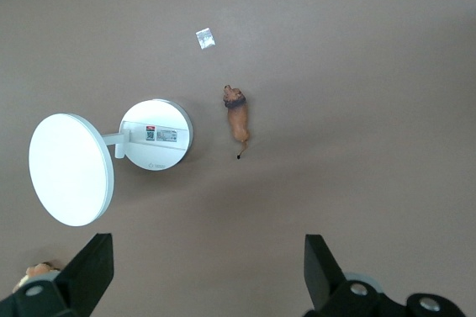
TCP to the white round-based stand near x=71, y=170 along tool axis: 16.4 centimeters
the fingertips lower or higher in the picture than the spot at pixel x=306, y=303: higher
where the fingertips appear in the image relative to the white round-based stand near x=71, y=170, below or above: below
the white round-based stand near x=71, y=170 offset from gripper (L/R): left: 15.1 centimeters
